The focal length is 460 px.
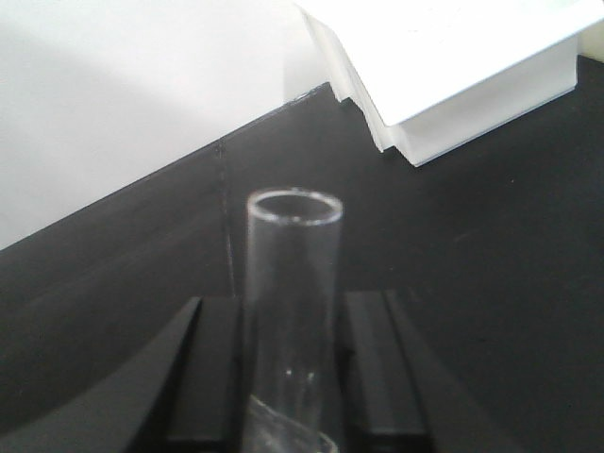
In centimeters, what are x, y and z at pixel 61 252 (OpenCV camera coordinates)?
(-26.9, 4.8, 53.8)

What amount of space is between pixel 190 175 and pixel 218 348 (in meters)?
0.471

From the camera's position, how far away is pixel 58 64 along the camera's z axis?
52.3 centimetres

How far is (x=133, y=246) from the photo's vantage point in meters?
0.465

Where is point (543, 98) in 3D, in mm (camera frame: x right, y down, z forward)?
(179, -81, 341)

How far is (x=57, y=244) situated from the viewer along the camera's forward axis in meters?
0.560

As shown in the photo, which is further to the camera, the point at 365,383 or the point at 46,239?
the point at 46,239

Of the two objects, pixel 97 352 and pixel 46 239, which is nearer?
pixel 97 352

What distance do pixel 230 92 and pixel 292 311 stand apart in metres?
0.501

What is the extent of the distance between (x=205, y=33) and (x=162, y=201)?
19.7cm

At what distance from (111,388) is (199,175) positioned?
1.545 feet

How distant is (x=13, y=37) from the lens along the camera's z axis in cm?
50.3

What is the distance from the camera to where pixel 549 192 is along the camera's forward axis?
275 millimetres

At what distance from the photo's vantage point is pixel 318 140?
46.7cm

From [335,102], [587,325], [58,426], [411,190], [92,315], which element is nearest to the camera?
[58,426]

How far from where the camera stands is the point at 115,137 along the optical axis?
0.572 meters

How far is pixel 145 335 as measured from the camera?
1.124ft

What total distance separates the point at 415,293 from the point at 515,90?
6.79 inches

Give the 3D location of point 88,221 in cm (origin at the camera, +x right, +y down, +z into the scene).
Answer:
(-25.5, 1.4, 57.4)

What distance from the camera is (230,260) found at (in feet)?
1.207

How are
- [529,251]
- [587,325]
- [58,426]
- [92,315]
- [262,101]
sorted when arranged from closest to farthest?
[58,426]
[587,325]
[529,251]
[92,315]
[262,101]

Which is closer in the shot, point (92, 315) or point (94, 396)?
point (94, 396)

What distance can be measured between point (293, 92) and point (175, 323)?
51.5 centimetres
